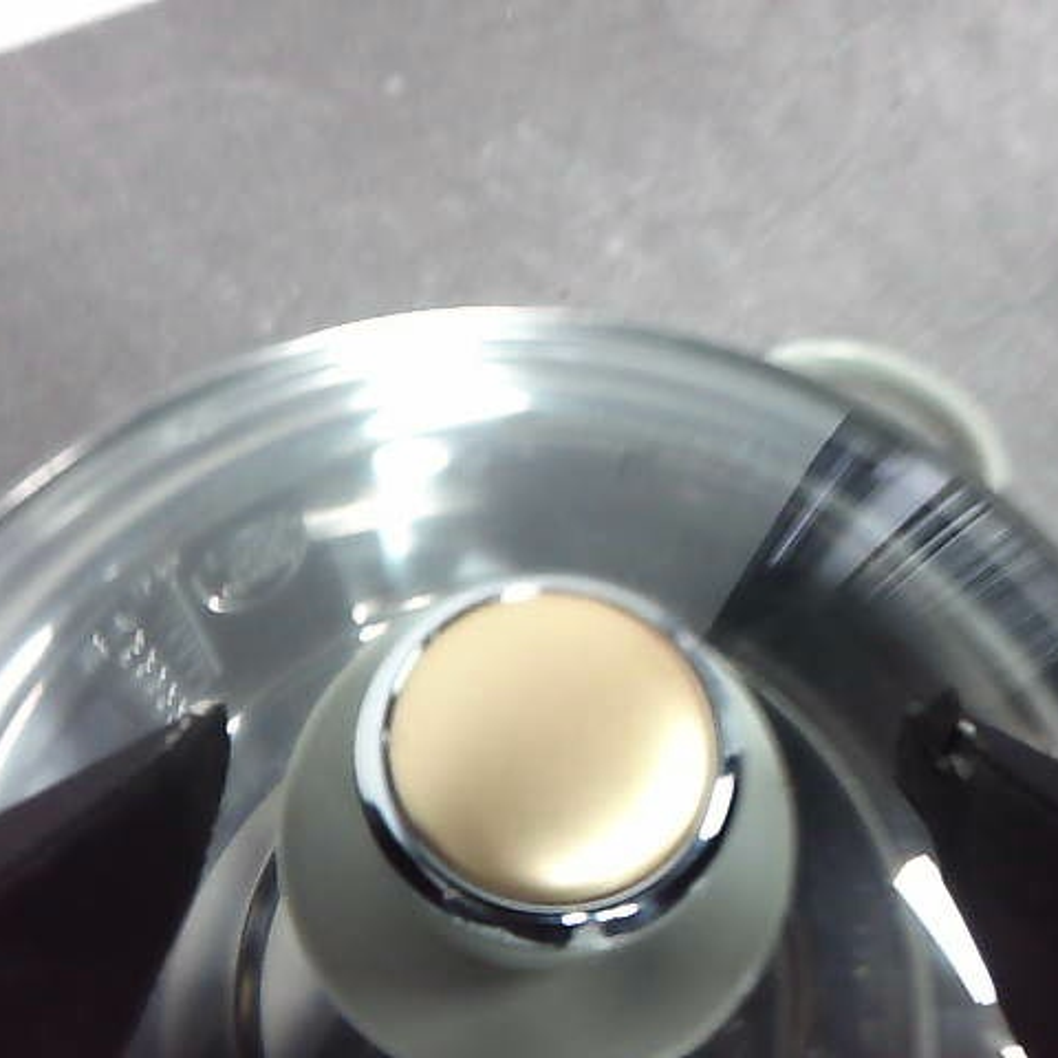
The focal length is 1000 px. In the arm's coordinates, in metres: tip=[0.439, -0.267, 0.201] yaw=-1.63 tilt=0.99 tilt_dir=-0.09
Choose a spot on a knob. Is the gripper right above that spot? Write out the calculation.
Knob: at (549, 757)
Spot straight below the gripper: (568, 732)
Gap right in the image: about -0.003 m
Gap up in the image: about -0.007 m
Image right, in the arm's axes = (cos(yaw), sin(yaw)) = (cos(-1.63), sin(-1.63)) = (-0.059, -0.998)
Image up, in the arm's axes = (-sin(yaw), cos(yaw)) = (0.998, -0.059)
Move = gap right * image right + gap up * image up = -0.003 * (-0.059, -0.998) + (-0.007) * (0.998, -0.059) = (-0.007, 0.003) m
New position = tip + move = (0.439, -0.267) + (-0.007, 0.003) = (0.432, -0.264) m
Length of the move = sqrt((-0.007)^2 + 0.003^2) = 0.008 m
Lined up (within 0.02 m)? 0.008 < 0.02, so yes
